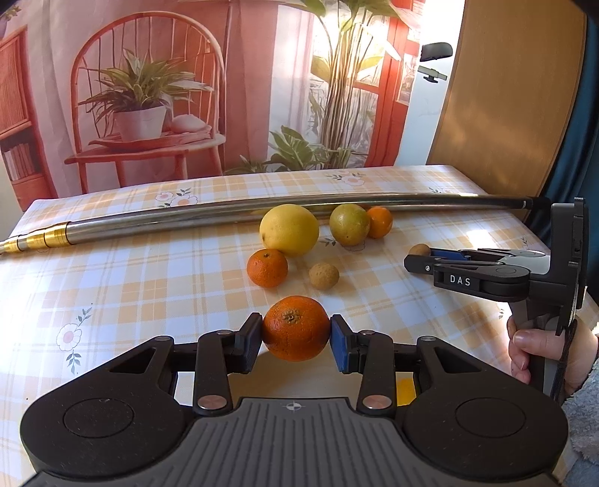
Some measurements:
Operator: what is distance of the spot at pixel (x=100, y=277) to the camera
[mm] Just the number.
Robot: 246
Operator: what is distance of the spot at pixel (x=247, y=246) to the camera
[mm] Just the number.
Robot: 304
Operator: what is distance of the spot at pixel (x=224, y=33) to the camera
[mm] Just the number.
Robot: 478
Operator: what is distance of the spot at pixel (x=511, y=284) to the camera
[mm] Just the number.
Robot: 160
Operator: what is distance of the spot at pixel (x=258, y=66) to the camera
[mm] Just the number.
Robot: 556
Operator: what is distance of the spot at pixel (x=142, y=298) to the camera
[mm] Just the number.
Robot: 237
